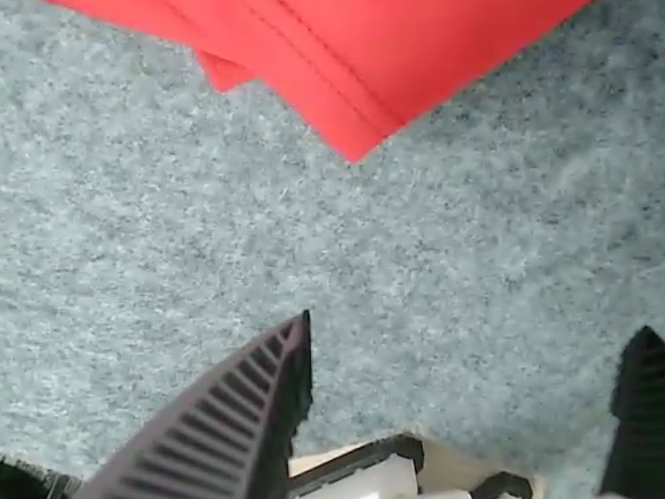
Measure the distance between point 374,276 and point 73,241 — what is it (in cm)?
9.3

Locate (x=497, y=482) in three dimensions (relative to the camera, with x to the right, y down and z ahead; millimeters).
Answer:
(70, 99, 258)

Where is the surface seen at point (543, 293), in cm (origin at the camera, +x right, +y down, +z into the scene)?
(7.0, 1.5, 19.8)

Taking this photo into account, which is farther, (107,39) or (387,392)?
(387,392)

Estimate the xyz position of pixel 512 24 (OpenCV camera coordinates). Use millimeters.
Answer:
(39, -49, 129)

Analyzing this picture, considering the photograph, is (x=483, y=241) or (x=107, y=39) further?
(x=483, y=241)

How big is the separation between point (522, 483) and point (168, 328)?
0.161m

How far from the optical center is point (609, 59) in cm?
16.2

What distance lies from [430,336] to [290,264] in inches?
2.15

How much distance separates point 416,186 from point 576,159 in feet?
0.157

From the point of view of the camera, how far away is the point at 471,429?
223 mm

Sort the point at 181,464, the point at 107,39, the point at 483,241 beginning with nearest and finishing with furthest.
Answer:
the point at 181,464
the point at 107,39
the point at 483,241

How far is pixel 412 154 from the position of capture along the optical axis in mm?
175

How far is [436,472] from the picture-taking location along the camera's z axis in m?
0.253

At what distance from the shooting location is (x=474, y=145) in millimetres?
174

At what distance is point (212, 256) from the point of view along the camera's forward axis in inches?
7.56

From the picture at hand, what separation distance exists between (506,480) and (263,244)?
0.504 ft

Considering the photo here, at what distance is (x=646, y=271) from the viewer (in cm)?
19.5

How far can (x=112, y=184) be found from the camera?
0.179 meters

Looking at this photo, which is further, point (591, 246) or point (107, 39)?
point (591, 246)

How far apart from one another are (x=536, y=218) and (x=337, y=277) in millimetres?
65

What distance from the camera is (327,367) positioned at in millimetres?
215

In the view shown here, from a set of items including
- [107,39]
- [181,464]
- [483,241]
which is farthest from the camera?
[483,241]
